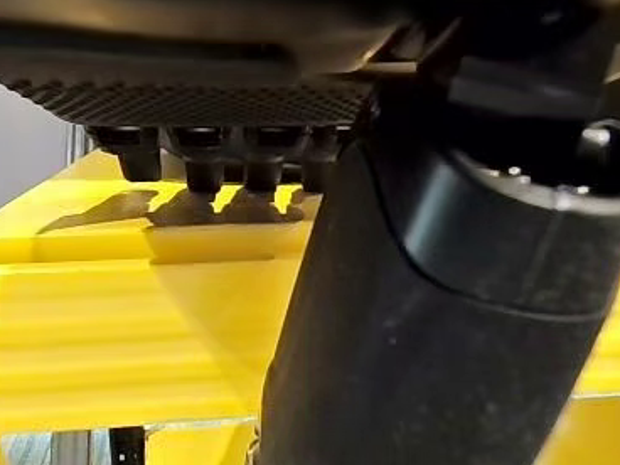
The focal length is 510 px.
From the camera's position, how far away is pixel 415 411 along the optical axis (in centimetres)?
6.4

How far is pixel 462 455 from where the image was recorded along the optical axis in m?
0.07

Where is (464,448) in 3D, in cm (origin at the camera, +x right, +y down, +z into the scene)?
(1.9, 2.7, 6.6)

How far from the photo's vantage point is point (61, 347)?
0.444 feet

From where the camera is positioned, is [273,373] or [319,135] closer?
[273,373]

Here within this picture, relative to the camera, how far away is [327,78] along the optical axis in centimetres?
7.1

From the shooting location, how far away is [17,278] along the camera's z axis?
0.13 m

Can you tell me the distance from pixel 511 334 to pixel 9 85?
6.9cm

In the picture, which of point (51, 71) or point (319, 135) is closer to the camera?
point (51, 71)

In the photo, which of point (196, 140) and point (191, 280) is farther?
point (191, 280)

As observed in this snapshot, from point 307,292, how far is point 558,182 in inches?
1.33

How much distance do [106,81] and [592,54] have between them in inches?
2.08

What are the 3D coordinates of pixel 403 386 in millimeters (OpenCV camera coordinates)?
(11, 19, 64)

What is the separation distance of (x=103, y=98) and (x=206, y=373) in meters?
0.09

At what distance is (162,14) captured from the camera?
4.9cm

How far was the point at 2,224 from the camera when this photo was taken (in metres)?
0.15

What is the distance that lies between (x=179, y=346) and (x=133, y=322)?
14mm

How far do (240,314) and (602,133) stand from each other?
0.332ft

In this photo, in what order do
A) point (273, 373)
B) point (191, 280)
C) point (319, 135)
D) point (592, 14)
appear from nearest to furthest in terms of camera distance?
point (592, 14), point (273, 373), point (319, 135), point (191, 280)

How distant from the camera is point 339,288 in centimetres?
6.7

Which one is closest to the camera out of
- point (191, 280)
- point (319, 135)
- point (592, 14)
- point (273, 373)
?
point (592, 14)

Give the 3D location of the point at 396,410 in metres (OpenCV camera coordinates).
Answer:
(0.010, 0.022, 0.065)

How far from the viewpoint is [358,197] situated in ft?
0.21
